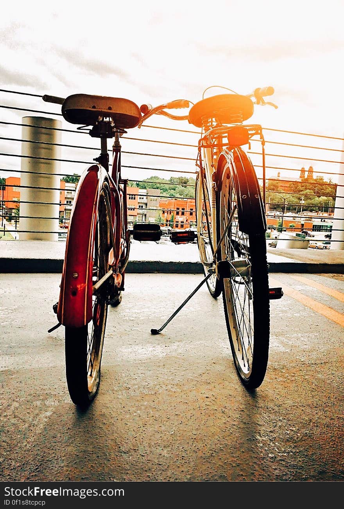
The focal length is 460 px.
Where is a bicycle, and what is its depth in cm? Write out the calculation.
Position in the image: (98, 236)
Opposite edges: (77, 404), (113, 99)
Size in the image = √((113 − 77)² + (404 − 99)²) = 307 px
Real size ≈ 80.3 cm
Depth = focal length × real size / size in the image = 460 × 80.3 / 307 = 120.3 cm
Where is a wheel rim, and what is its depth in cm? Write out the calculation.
Position in the image: (237, 281)
Opposite edges: (226, 169), (246, 377)
Size in the image = √((246 − 226)² + (377 − 169)²) = 209 px
Real size ≈ 64.2 cm
Depth = focal length × real size / size in the image = 460 × 64.2 / 209 = 141.3 cm
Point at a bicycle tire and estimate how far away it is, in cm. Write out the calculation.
Position in the image: (243, 284)
Opposite edges: (239, 150), (253, 388)
Size in the image = √((253 − 239)² + (388 − 150)²) = 238 px
Real size ≈ 68.2 cm
Depth = focal length × real size / size in the image = 460 × 68.2 / 238 = 131.8 cm
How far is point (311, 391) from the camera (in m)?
1.264
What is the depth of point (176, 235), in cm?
189.8
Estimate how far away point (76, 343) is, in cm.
101.3
